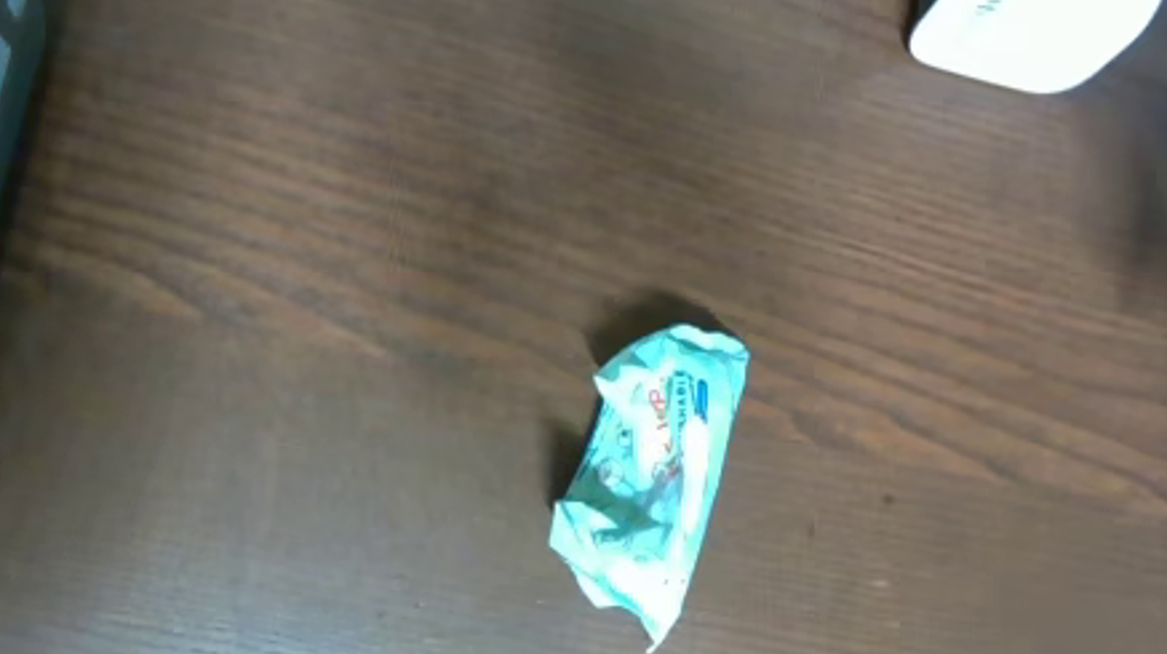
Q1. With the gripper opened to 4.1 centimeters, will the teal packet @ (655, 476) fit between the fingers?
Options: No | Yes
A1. No

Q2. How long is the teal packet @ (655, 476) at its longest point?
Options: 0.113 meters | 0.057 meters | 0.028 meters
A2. 0.113 meters

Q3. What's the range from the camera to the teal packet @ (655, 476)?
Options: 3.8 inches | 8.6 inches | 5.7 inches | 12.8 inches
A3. 12.8 inches

